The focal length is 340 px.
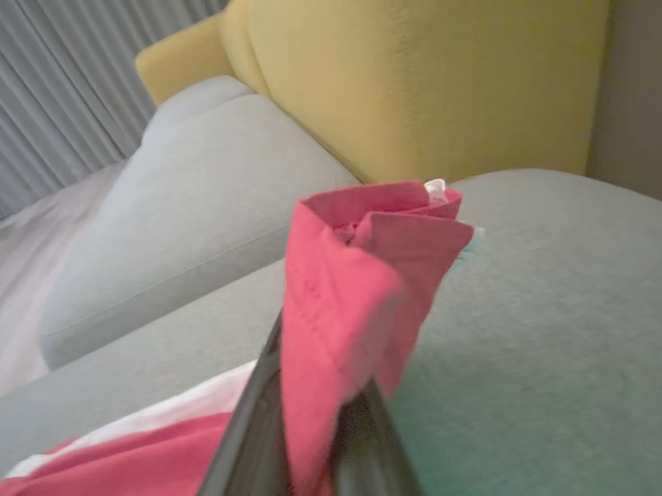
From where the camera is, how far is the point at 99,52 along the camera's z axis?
8.914 ft

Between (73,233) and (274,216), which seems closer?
(274,216)

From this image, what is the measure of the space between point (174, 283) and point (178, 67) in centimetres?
233.1

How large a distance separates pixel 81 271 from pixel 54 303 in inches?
2.39

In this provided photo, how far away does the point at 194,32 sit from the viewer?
7.270 ft

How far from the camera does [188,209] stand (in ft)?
1.775

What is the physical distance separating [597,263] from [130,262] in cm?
53.6

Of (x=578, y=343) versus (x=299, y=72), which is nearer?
(x=578, y=343)

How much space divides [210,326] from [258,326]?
0.051m

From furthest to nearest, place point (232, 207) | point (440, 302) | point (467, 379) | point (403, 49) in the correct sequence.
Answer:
point (232, 207) > point (403, 49) > point (440, 302) > point (467, 379)

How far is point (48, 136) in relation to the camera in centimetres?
282.7

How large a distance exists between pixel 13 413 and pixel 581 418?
42.3cm

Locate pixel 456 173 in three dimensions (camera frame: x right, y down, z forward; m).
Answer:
(0.168, -0.099, 0.476)

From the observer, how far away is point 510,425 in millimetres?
157

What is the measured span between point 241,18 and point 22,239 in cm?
210.7

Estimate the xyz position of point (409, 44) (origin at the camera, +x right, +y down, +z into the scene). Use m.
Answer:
(0.086, -0.222, 0.393)

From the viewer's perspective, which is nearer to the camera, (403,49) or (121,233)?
(403,49)

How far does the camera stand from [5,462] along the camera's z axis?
22.0cm

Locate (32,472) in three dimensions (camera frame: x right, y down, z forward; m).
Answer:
(-0.157, 0.118, 0.154)

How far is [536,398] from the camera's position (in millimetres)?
164

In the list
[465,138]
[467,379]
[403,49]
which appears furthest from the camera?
[465,138]

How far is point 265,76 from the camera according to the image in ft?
4.193

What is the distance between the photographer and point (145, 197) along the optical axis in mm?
658
